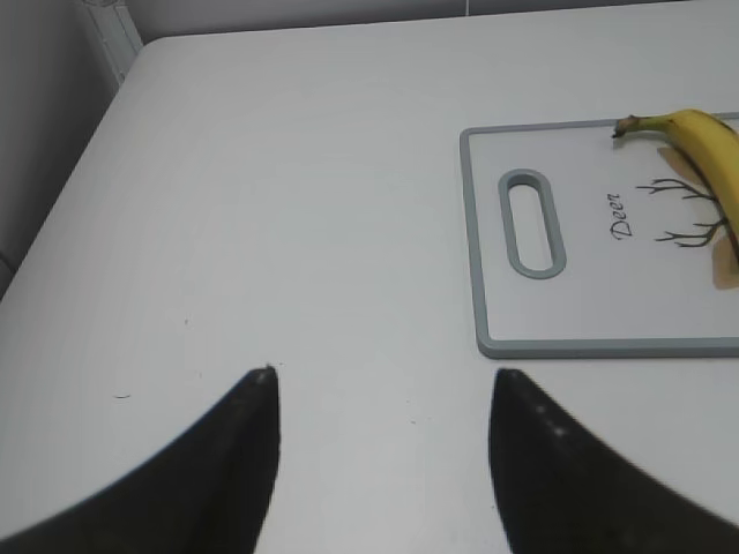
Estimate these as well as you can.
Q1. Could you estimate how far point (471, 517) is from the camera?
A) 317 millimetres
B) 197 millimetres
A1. A

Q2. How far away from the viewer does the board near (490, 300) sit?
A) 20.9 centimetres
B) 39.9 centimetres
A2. B

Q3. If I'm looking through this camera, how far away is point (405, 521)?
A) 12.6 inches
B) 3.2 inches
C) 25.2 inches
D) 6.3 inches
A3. A

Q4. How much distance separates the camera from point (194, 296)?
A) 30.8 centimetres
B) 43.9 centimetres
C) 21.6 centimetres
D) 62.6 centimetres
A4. B

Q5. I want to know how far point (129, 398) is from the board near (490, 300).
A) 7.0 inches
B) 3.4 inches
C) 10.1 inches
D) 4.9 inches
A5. C

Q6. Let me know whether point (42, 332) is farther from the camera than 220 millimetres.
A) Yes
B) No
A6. A

